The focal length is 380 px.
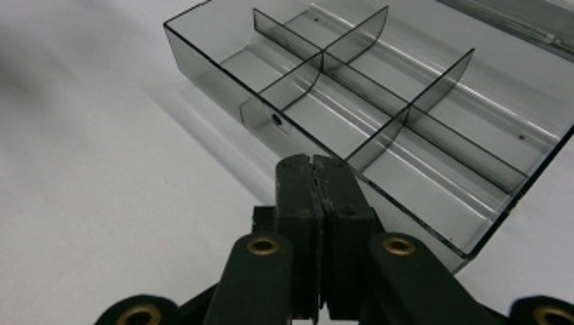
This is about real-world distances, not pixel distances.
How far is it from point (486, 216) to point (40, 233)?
21.3 centimetres

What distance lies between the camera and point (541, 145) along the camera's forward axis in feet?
0.661

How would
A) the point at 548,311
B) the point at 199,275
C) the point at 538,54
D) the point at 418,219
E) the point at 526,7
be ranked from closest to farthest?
the point at 548,311 → the point at 418,219 → the point at 199,275 → the point at 538,54 → the point at 526,7

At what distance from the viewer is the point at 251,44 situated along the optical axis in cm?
25.4

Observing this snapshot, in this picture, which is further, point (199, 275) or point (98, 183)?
point (98, 183)

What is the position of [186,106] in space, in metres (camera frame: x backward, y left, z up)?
(-0.227, 0.060, 0.034)

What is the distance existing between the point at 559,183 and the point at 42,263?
252 millimetres

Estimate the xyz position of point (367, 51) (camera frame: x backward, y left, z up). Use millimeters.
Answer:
(-249, -53, 73)

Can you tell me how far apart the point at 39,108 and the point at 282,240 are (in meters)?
0.226

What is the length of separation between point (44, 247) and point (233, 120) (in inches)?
4.54

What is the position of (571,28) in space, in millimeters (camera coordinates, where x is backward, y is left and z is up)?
(-254, -189, 89)

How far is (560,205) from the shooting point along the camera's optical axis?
18.2 cm

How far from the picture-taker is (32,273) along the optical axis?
170mm

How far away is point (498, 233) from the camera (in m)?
0.175

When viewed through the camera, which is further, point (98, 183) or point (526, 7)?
point (526, 7)

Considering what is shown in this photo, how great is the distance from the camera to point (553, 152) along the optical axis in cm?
14.6

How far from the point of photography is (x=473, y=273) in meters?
0.165

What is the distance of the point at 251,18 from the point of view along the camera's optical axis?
0.242 m

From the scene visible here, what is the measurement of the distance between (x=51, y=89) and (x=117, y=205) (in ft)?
0.356

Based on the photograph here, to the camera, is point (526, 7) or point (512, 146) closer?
point (512, 146)

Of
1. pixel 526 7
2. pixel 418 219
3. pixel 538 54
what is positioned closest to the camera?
pixel 418 219

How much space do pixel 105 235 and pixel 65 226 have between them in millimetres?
22

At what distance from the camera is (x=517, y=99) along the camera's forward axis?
220mm
